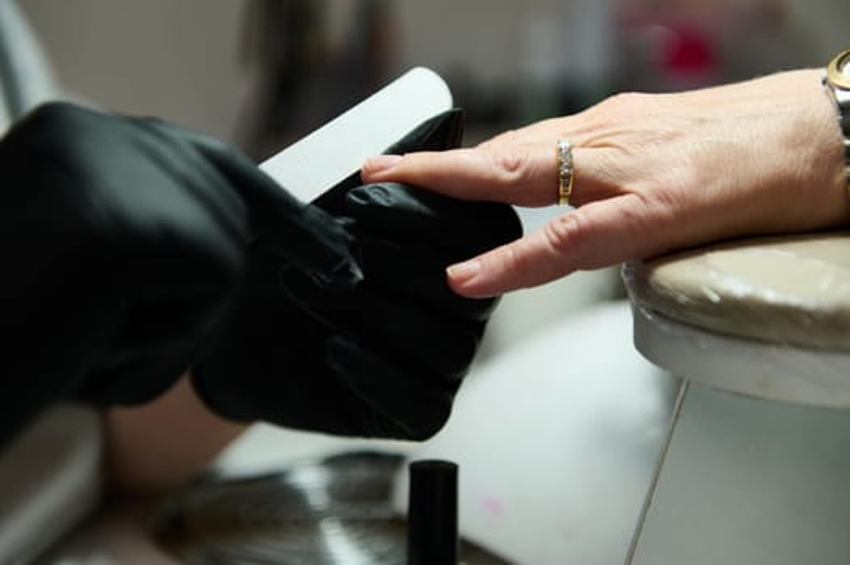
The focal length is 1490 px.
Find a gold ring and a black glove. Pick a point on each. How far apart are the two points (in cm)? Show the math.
Gold ring: at (564, 171), depth ≈ 43.7 cm
Black glove: at (367, 322), depth ≈ 43.7 cm
Offset in the image plane ≈ 7.3 cm
Depth offset = 43.7 − 43.7 = 0.0 cm
Straight-line distance = √(offset in the image plane² + depth offset²) = √(7.3² + 0.0²) = 7.3 cm
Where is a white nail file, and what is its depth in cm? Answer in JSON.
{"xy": [359, 134], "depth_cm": 43.6}
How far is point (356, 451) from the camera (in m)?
0.65
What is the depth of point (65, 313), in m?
0.34
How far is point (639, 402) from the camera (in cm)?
52.4
